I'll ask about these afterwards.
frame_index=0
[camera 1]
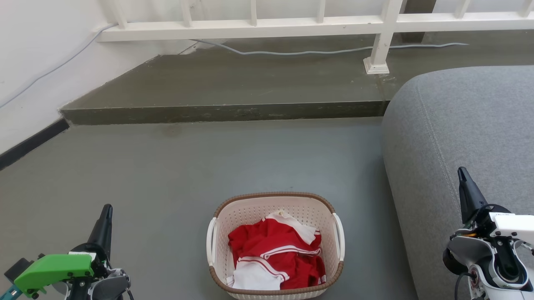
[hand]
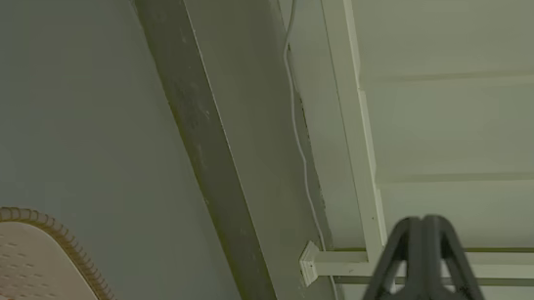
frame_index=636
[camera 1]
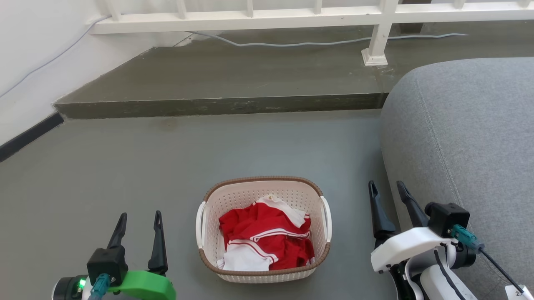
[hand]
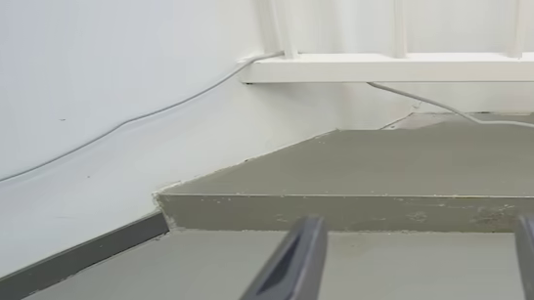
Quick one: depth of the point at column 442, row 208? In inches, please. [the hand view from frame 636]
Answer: 29.7 in
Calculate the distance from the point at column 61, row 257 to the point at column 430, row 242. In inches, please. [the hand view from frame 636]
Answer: 23.7 in
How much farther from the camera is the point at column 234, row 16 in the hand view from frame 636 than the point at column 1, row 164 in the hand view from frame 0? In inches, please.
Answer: 11.4 in
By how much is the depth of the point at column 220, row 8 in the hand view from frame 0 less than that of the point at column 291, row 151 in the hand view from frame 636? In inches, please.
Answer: 6.3 in
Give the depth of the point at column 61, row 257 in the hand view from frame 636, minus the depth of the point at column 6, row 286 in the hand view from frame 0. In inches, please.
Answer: 14.9 in
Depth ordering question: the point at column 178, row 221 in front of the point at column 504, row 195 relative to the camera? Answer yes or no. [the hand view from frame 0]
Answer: Yes
